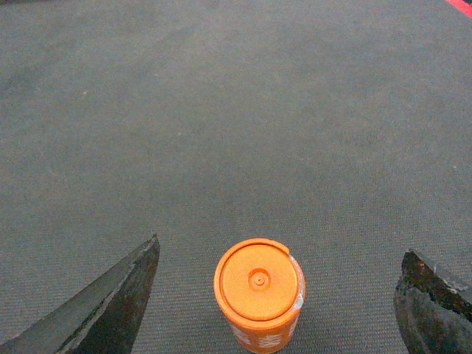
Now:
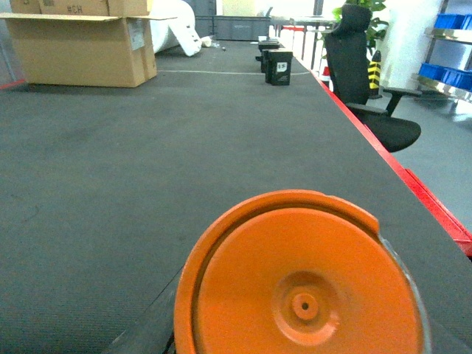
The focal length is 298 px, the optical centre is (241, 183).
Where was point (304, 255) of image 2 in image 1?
moved
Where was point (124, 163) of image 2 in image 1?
[103, 134]
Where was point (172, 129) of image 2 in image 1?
[168, 51]
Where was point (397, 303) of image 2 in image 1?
moved
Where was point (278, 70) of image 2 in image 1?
out of view
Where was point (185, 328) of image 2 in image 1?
moved
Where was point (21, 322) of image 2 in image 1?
out of view
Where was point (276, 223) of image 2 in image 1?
moved
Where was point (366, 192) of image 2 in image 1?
out of view
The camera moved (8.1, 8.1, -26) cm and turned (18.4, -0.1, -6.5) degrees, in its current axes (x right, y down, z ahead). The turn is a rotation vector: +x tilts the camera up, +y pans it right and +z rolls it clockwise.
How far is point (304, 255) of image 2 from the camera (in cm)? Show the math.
Match in image 1: it moved, so can't triangulate
Depth by eye ≈ 6.7 cm
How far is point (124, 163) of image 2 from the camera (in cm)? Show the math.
Match in image 1: (103, 134)
Lens distortion: small
Without the rotation = (103, 134) rotated by (-18.4, 0.1, 6.5) degrees = (106, 215)
Disparity in y = 215 - 163 = 52 px
Pixels from centre = 215 - 183 = 32 px
Depth = (focal length × move down - pixels from centre × move ahead) / disparity = (298 × 8.1 - 32 × (-26)) / 52 = (2413.8 - (-832)) / 52 = 3245.8 / 52 = 62.4 cm
